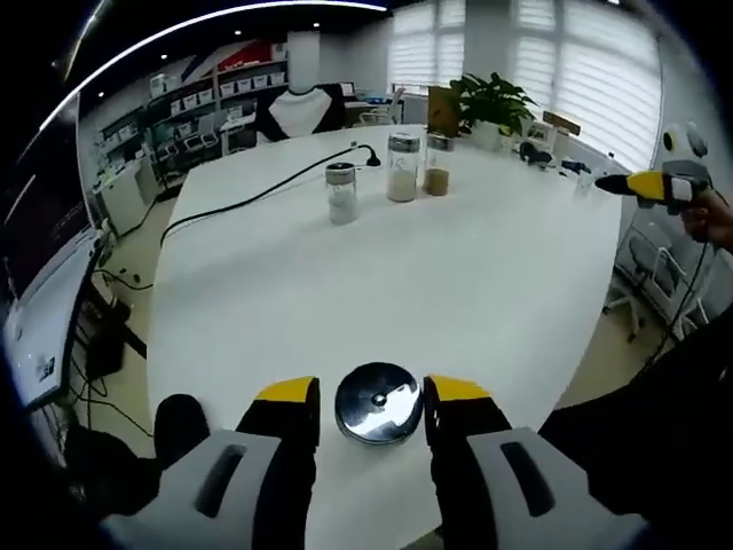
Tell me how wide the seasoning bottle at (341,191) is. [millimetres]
42
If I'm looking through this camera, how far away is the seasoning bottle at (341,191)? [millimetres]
342
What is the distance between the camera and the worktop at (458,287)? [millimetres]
281
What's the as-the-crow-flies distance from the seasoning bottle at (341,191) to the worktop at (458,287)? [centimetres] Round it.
21
